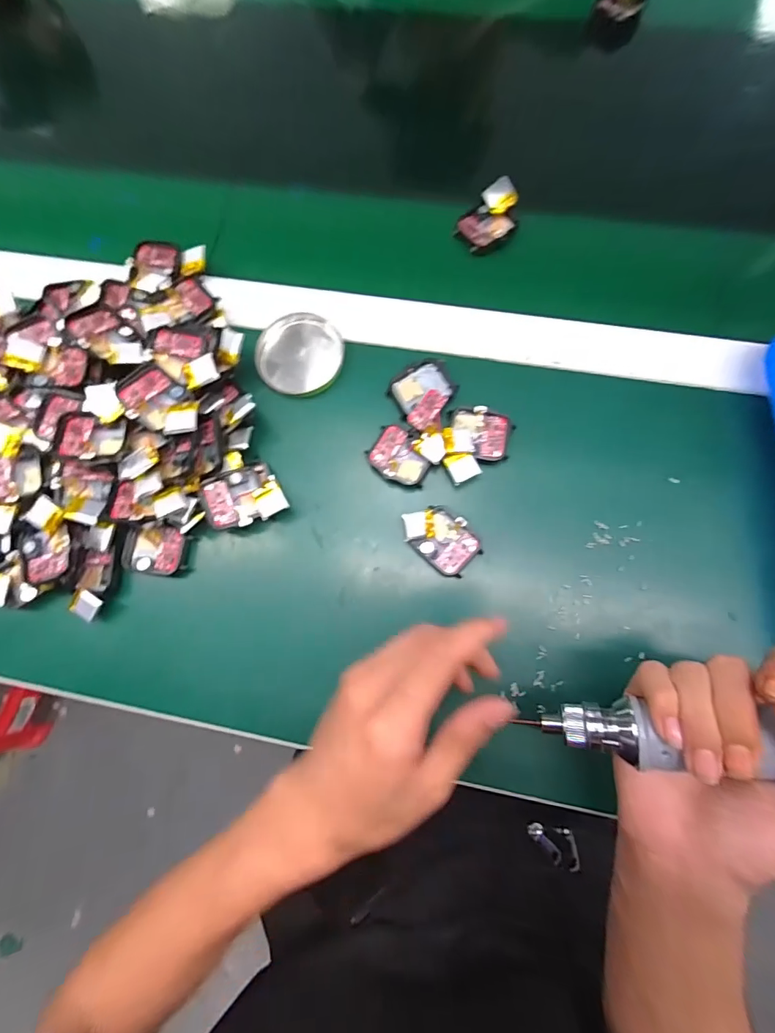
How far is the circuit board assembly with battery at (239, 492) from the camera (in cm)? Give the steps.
Endpoints: (204, 511), (280, 484)
Physical span: about 5.6 cm
Span in pixels = sqrt((280 - 204)^2 + (511 - 484)^2) = 81 px
Focal length: about 450 px
Distance = focal length * physical span / span in pixels = 450 * 5.6 / 81 = 31.1 cm
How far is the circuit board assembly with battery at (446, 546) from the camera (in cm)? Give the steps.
Endpoints: (403, 514), (464, 569)
Physical span: about 5.8 cm
Span in pixels = sqrt((464 - 403)^2 + (569 - 514)^2) = 82 px
Distance = focal length * physical span / span in pixels = 450 * 5.8 / 82 = 31.8 cm
